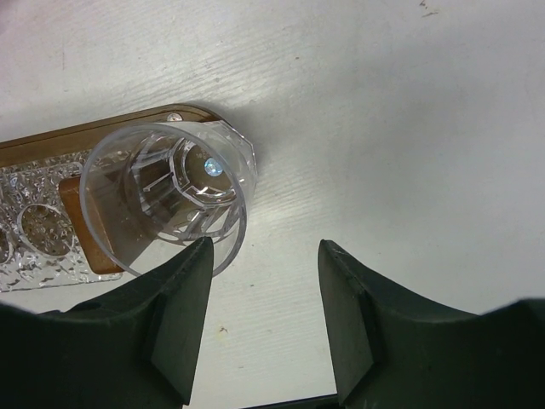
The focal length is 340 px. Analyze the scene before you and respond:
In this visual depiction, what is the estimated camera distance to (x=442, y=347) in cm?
4.8

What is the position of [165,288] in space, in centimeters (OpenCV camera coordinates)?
(-2.7, 2.2, 8.7)

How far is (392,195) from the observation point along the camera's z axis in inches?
10.40

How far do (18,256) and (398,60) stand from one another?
0.916 ft

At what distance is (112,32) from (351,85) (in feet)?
0.585

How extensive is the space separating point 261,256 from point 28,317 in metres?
0.259

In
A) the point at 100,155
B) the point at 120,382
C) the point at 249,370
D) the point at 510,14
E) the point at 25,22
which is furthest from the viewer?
the point at 249,370

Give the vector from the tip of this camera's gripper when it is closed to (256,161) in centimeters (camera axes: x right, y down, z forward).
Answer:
(-0.8, -5.2, 11.6)

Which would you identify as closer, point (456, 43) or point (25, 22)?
point (456, 43)

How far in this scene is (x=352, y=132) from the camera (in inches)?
9.87

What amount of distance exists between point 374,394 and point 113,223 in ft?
0.520

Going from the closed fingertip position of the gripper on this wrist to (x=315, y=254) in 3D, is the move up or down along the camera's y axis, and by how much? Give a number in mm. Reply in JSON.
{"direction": "down", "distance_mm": 25}

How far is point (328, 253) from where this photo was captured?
121 mm

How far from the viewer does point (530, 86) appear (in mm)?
227

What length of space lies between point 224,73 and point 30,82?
15.8cm

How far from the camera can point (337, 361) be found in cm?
10.7

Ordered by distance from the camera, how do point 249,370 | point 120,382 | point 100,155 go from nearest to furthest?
point 120,382 < point 100,155 < point 249,370

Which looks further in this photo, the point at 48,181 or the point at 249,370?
the point at 249,370

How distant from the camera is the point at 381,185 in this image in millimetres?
262

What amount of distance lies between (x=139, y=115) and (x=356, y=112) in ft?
0.513

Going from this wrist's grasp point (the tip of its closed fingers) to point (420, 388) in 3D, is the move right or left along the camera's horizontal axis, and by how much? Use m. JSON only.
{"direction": "right", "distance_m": 0.028}

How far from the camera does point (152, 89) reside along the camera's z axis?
255 millimetres

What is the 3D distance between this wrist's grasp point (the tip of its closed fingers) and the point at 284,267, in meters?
0.153

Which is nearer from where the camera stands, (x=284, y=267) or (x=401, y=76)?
(x=401, y=76)

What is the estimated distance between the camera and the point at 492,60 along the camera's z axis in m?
0.224

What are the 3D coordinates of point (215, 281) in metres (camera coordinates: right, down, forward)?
(-0.051, 0.072, 0.309)

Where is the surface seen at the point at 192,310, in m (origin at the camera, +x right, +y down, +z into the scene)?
(-0.026, 0.035, 0.110)
